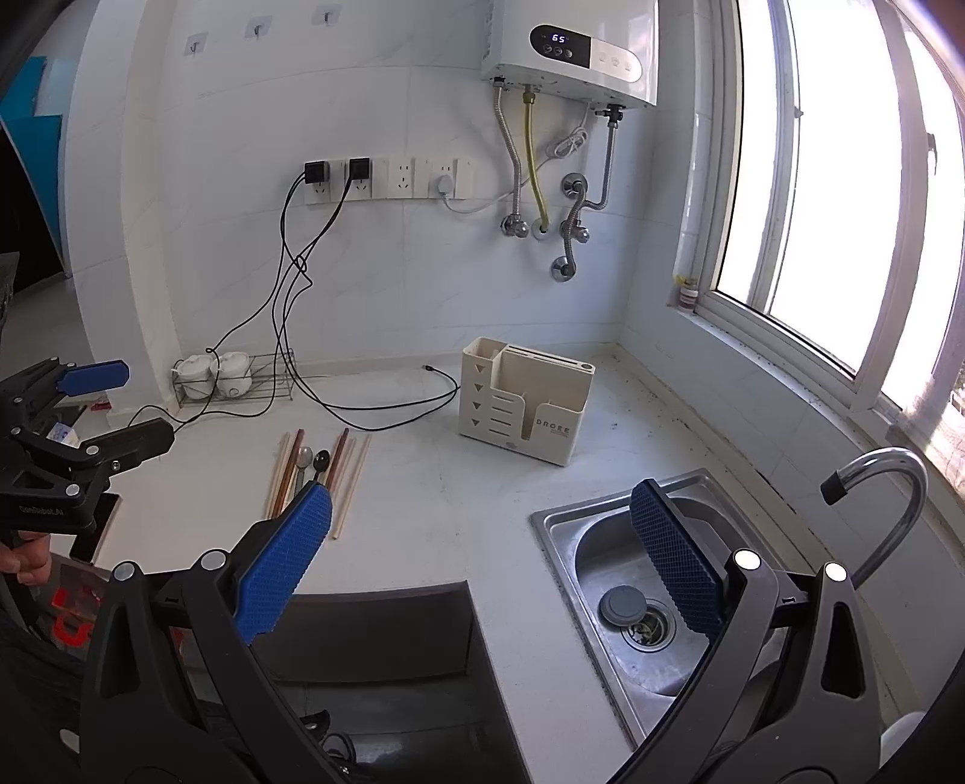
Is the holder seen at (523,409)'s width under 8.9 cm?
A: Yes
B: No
B
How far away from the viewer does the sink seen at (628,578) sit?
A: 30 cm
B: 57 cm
B
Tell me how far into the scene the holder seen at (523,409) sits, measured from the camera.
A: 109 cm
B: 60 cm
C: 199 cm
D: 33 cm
B
